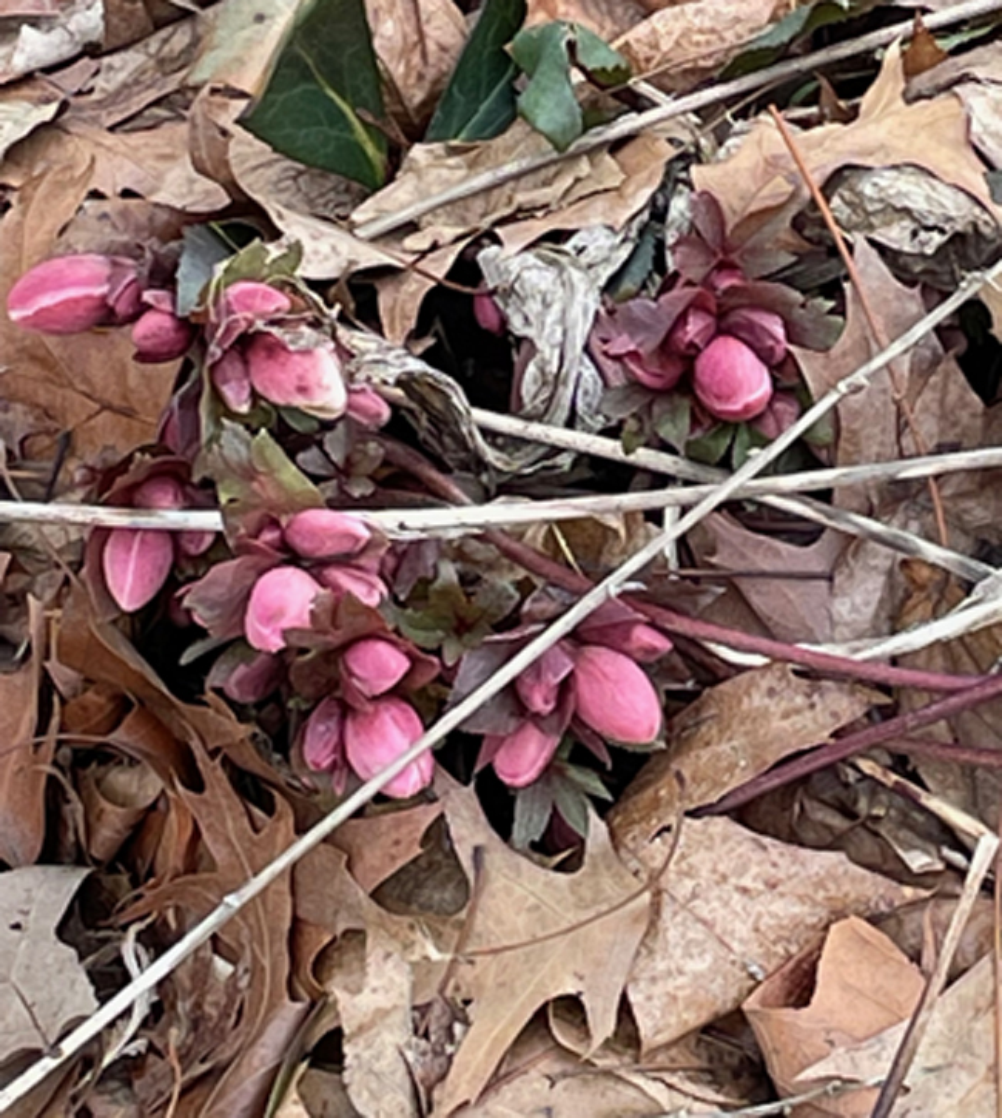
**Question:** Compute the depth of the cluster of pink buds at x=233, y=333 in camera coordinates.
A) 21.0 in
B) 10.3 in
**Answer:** A

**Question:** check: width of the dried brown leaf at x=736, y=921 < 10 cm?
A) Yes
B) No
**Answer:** A

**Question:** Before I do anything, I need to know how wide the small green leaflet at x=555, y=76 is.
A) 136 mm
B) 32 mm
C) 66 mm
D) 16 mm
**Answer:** B

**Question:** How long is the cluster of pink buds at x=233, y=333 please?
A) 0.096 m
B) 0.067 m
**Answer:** A

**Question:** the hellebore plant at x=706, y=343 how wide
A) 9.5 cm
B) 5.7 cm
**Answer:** B

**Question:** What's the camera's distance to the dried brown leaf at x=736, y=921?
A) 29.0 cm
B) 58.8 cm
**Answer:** B

